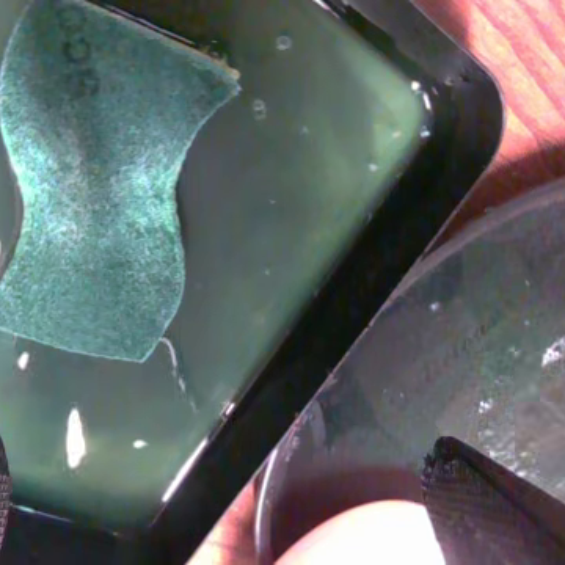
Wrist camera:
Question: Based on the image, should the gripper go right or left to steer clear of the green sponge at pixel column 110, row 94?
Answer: right

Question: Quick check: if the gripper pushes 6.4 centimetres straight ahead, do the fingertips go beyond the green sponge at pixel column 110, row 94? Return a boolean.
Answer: false

